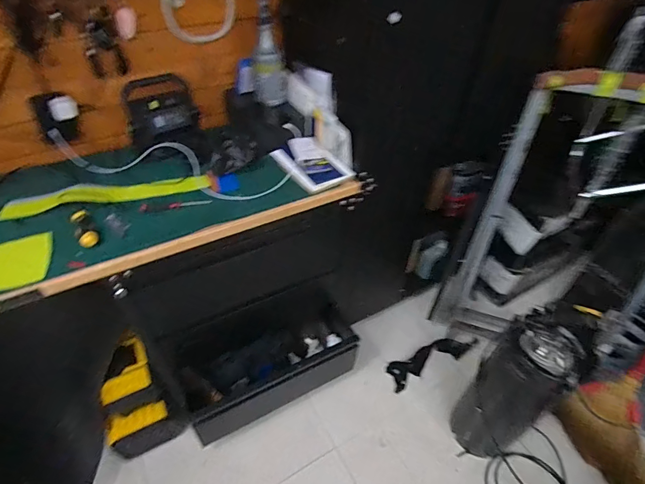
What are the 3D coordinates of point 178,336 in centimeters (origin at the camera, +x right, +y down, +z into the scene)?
(-46.4, 30.4, 123.2)

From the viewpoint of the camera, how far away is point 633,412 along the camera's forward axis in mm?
1406

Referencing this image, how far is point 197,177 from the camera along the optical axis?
1.045 meters

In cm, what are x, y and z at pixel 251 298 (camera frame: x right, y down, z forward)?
(-24.0, 19.2, 129.1)

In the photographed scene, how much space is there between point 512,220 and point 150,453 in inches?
61.10

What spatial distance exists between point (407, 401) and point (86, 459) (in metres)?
1.128

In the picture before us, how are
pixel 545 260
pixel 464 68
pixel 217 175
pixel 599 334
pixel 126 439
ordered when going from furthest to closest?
pixel 545 260 > pixel 599 334 > pixel 126 439 > pixel 464 68 > pixel 217 175

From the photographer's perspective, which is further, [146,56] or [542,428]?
[542,428]

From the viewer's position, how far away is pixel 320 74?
106.6 centimetres

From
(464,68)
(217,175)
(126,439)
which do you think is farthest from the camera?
(126,439)

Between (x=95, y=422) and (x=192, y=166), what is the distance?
0.913m

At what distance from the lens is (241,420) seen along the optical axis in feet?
4.329

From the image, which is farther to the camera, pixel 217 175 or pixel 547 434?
pixel 547 434

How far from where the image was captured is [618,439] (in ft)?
4.580

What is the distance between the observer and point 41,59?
0.936 metres

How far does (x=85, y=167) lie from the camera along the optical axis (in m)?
1.059

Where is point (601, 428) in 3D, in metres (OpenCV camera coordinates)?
(1.042, 0.696, 1.426)

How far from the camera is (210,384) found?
4.332ft

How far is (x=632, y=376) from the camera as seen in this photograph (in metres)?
1.400

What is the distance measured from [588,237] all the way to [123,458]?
2.082 metres

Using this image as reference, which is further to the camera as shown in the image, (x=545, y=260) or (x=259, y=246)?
(x=545, y=260)

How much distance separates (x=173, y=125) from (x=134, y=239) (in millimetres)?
364

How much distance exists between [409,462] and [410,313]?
0.599 meters
